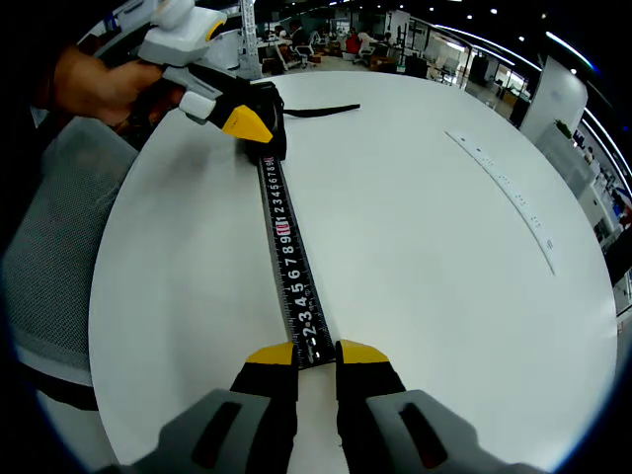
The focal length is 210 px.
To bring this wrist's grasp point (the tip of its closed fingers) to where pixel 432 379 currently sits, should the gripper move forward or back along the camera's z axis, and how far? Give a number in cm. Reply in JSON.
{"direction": "back", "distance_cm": 1.8}

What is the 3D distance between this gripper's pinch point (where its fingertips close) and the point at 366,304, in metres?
0.038

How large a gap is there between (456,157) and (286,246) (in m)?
0.274

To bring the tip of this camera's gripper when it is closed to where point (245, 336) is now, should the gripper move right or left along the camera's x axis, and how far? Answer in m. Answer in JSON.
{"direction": "left", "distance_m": 0.054}

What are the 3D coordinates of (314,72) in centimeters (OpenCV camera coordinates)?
(-1.4, -51.6, 47.0)

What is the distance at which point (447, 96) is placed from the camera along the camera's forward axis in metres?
0.445

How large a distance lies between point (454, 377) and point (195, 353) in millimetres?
191

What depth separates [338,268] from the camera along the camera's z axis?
0.503 ft

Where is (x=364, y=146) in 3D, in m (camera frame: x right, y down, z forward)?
(0.057, -0.122, 0.236)

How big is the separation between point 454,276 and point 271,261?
0.496 feet

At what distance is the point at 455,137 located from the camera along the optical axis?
0.274 meters

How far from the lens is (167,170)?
227 mm

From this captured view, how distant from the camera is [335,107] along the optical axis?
12.03 inches

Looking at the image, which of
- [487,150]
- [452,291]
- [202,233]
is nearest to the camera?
[452,291]

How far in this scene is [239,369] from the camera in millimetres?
114

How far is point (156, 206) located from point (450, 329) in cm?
32.0

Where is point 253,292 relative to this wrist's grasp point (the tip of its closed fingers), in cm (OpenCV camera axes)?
(-5.2, -2.7, 1.8)

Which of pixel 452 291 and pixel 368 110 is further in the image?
pixel 368 110

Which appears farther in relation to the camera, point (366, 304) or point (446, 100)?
point (446, 100)

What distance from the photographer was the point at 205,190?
20.0cm

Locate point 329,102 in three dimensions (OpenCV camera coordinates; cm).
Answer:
(1.9, -26.1, 31.9)

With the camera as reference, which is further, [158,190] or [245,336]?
[158,190]

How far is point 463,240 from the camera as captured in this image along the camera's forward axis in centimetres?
16.5

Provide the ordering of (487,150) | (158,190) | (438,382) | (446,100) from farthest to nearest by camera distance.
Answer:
(446,100), (487,150), (158,190), (438,382)

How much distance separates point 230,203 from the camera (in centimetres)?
18.8

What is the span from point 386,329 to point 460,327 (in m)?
0.064

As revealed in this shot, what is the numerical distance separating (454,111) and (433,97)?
0.083m
